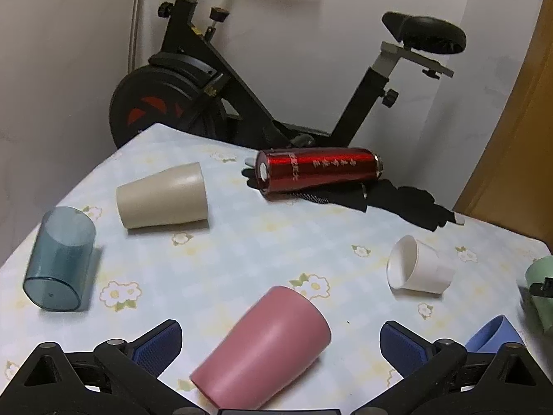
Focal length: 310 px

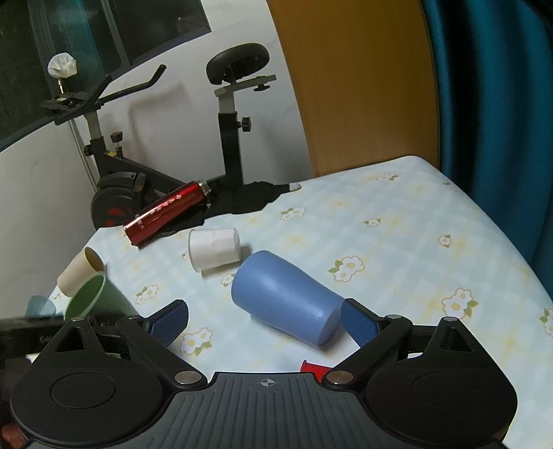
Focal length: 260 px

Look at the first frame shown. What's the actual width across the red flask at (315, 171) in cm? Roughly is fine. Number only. 6
